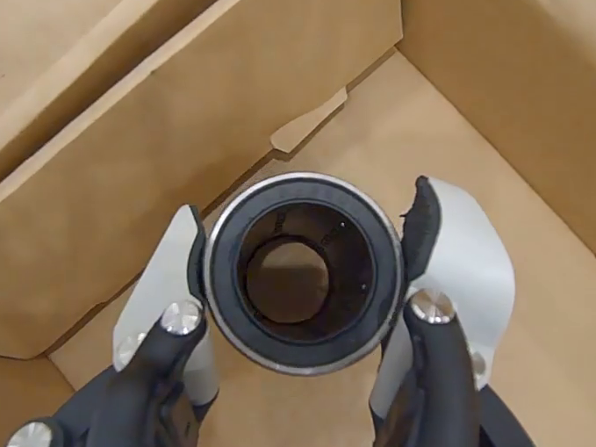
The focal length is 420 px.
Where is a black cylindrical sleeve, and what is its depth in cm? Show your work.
Location: (303, 339)
Edge pixels: (304, 173), (304, 375)
Apparent span = 375 - 173 = 202 px
Real span ≈ 5.0 cm
Depth = focal length * real span / apparent span = 420 * 5.0 / 202 = 10.4 cm
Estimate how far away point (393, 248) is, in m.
0.105
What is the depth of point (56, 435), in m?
0.071
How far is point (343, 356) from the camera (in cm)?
10.1
